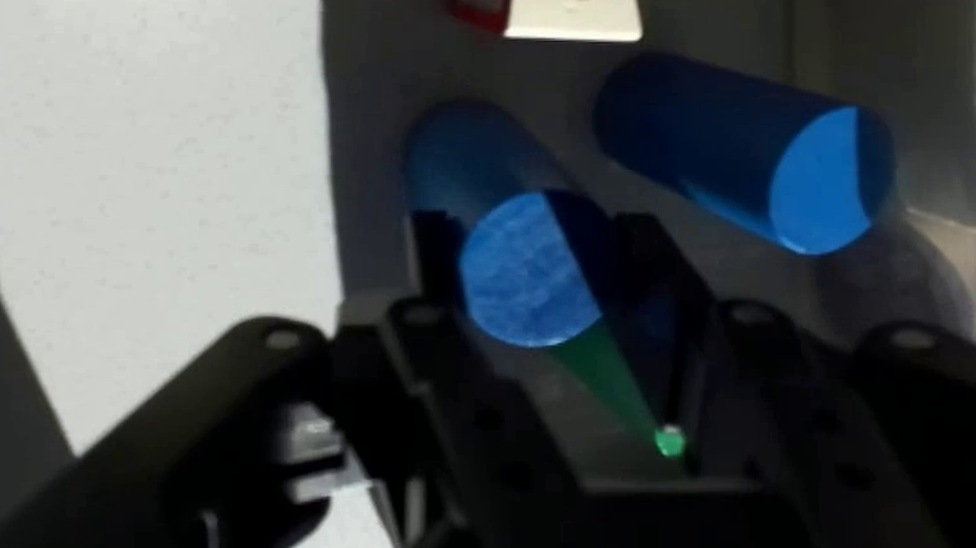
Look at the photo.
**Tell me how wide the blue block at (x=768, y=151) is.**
2.9 cm

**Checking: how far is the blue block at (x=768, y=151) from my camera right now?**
17.2 cm

